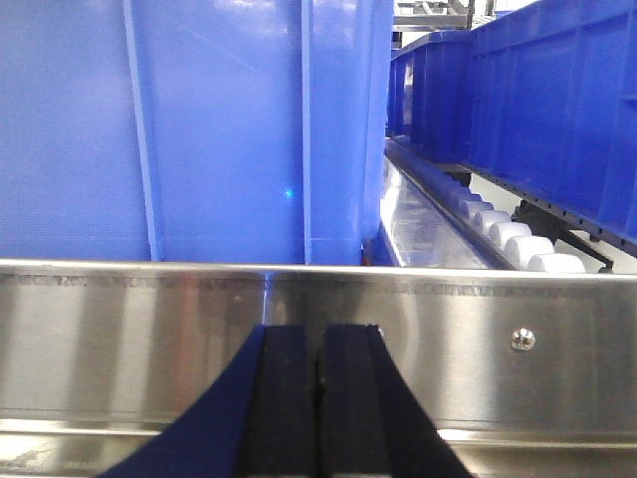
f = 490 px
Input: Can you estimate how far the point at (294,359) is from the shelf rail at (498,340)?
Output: Around 5.2 in.
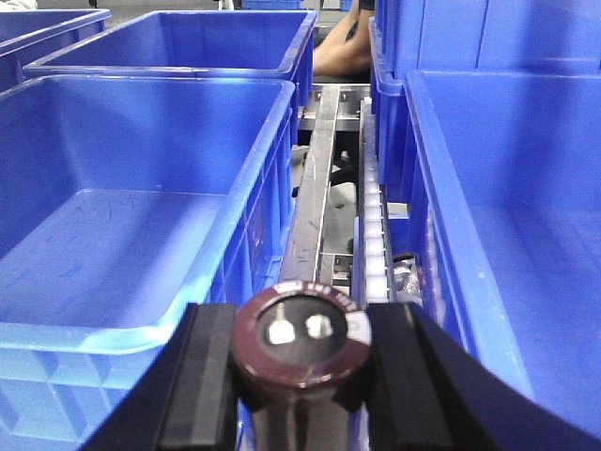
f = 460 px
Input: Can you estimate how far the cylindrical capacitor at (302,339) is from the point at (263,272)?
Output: Around 14.4 in.
